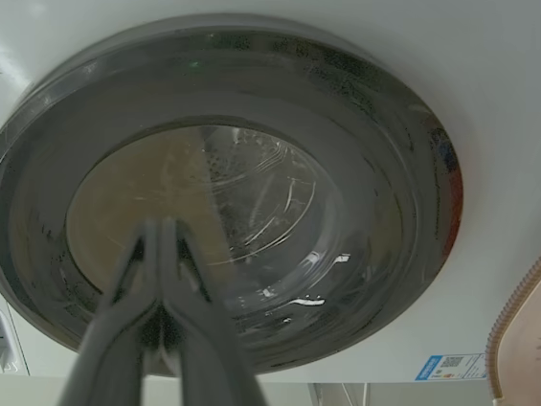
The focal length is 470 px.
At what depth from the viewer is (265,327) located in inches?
24.61

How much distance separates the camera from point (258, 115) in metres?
0.409

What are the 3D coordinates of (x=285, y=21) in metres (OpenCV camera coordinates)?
(0.010, -0.141, 0.381)

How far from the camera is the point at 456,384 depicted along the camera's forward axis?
0.949 metres

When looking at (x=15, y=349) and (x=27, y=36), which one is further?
(x=15, y=349)

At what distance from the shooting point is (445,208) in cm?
48.6

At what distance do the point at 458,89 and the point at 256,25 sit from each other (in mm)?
204

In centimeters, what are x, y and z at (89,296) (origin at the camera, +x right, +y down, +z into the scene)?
(-21.5, 11.3, 53.7)

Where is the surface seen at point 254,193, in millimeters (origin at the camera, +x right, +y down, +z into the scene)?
(-20, -10, 546)

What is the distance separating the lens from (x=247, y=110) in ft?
1.325

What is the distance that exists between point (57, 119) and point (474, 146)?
0.390 meters

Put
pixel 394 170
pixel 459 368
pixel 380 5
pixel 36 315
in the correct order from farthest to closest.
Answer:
pixel 459 368, pixel 36 315, pixel 394 170, pixel 380 5

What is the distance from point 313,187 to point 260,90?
0.588ft

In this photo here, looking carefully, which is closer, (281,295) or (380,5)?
(380,5)

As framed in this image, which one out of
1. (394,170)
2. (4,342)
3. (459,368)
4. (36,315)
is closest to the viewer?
(394,170)

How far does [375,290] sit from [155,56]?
1.197 ft

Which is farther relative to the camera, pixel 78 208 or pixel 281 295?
pixel 281 295

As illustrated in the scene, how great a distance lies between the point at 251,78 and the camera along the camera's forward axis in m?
0.371

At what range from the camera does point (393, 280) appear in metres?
0.556

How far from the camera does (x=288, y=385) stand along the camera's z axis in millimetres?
1510

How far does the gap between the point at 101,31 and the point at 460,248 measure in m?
0.456

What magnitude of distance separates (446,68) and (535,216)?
232mm

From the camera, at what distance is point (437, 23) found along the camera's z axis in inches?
16.55
